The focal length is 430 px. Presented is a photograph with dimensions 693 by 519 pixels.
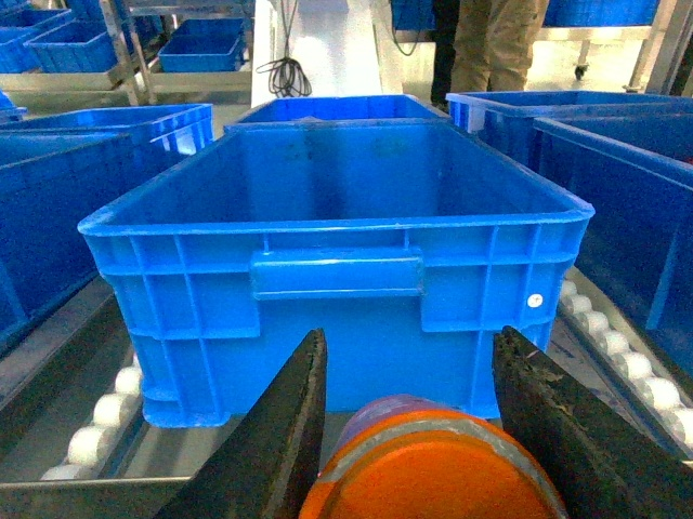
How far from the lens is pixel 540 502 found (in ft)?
0.21

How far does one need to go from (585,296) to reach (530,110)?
318 mm

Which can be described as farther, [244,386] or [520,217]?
[244,386]

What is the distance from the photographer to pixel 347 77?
4.429ft

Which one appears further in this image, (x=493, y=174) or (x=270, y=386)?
(x=493, y=174)

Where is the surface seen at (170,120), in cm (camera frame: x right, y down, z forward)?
(-34.1, -27.1, 82.2)

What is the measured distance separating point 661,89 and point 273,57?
1037 millimetres

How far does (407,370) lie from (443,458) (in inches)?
9.44

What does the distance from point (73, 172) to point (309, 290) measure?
44.0 cm

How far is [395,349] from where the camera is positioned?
29.1 centimetres

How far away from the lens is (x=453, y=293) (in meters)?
0.27

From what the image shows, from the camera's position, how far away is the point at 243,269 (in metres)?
0.26

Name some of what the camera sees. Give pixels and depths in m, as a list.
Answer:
- cap (433, 476): 0.064 m

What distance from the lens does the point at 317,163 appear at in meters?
0.65

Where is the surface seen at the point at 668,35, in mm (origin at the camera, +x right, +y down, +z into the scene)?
(666, -479, 908)

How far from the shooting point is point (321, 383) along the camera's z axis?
3.40 inches

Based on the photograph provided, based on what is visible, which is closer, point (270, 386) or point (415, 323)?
point (270, 386)

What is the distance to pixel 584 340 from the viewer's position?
43.6 cm
